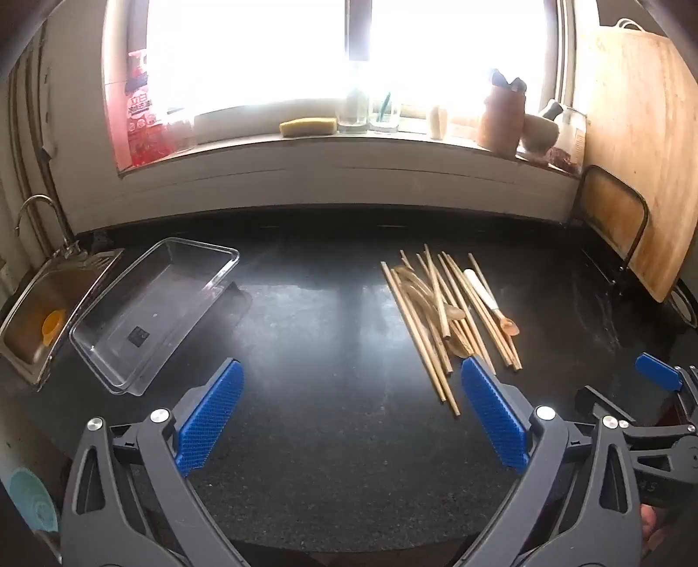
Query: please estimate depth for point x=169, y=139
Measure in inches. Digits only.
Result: 17.1
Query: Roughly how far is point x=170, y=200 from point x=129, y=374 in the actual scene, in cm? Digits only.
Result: 40.2
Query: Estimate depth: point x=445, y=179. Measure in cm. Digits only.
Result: 47.6
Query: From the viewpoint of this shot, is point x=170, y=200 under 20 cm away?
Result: no
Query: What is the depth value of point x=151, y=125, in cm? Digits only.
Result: 38.7
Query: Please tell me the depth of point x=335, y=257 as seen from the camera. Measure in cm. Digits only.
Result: 44.0
